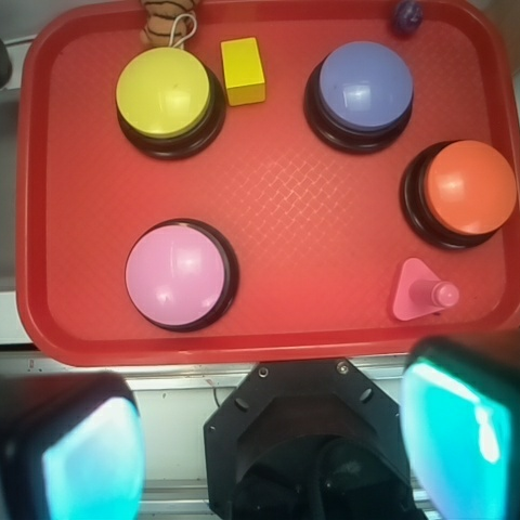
- For the blue-purple dome button located at (366, 81), is its width over 20 cm? (yes/no)
= no
- Test: the yellow dome button located at (161, 89) width greater than 2.8 cm? (yes/no)
= yes
- Tell me the distance from the camera to the orange dome button located at (470, 179). Measure in centimetres. Number only.
= 24.8
- What depth would a depth sensor at the camera report for the yellow dome button located at (161, 89)? Measure in centimetres. Number only.
= 24.7
- what depth is the blue-purple dome button located at (366, 81) at
Measure in centimetres. Number only.
= 25.5
